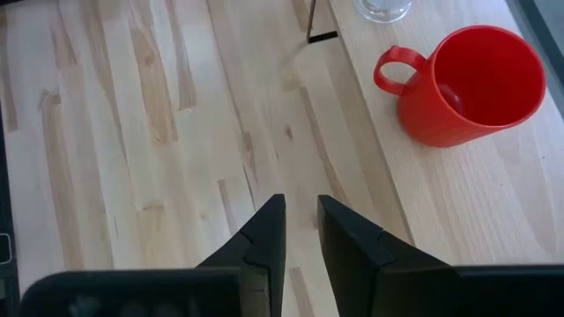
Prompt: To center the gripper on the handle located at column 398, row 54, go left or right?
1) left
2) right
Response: 2

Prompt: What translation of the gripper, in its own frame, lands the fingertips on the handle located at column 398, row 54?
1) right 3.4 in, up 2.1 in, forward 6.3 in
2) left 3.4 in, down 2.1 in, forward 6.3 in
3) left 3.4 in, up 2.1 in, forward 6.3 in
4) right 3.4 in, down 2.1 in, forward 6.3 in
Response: 1

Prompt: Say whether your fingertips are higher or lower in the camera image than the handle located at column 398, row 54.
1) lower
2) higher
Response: 1

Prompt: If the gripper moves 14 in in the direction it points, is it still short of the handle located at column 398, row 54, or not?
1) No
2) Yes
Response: 1

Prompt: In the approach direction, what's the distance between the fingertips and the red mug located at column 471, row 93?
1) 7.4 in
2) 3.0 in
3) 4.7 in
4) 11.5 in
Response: 1

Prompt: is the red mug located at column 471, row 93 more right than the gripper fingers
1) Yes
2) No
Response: 1

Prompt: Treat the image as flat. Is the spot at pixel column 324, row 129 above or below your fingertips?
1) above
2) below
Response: 1

